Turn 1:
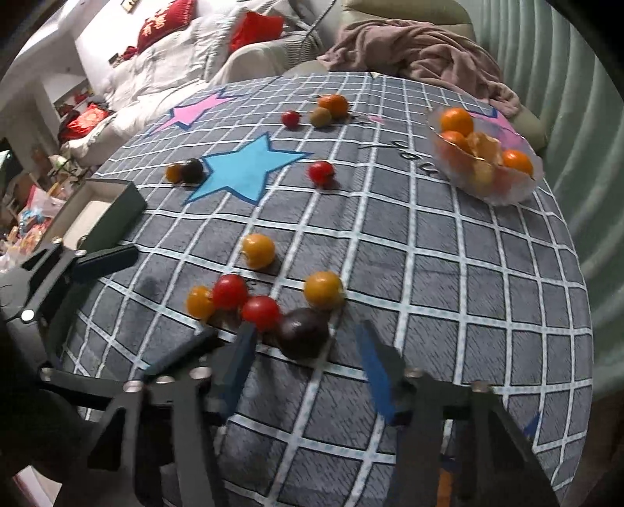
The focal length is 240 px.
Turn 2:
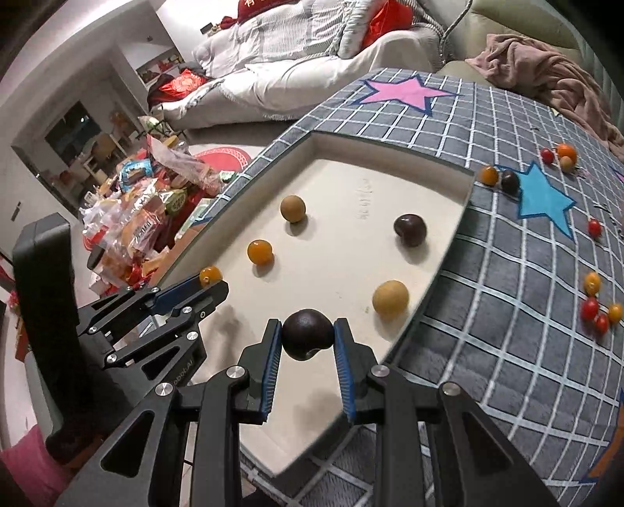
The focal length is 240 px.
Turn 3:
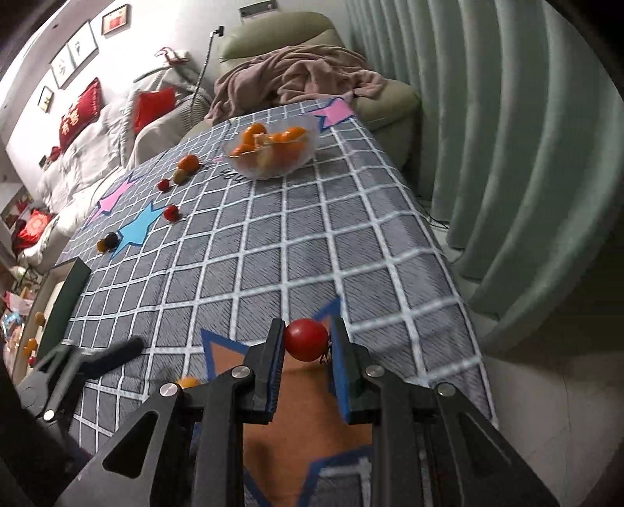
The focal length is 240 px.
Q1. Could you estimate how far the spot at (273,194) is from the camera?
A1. Roughly 25.6 centimetres

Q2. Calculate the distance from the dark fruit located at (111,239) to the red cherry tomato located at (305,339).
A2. Roughly 36.2 centimetres

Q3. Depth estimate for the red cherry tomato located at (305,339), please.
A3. Roughly 11.8 centimetres

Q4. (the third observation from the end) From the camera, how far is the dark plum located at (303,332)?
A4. Roughly 11.1 centimetres

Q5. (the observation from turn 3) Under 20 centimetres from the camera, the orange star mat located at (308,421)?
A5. Yes

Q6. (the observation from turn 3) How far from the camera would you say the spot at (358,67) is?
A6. Roughly 72.8 centimetres

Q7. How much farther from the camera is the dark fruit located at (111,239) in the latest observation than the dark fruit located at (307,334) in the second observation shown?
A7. 17.8 centimetres

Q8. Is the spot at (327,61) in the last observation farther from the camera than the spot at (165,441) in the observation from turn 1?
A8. Yes

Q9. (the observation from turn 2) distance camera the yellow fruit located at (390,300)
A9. Roughly 15.3 centimetres

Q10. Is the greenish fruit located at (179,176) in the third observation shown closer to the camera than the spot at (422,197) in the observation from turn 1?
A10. No

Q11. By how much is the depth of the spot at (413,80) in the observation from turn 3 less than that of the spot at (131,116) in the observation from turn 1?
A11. 38.4 centimetres

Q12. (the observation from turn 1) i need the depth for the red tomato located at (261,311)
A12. Roughly 12.3 centimetres

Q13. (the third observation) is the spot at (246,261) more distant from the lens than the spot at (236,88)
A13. No

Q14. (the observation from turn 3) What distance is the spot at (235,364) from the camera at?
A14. Roughly 14.5 centimetres

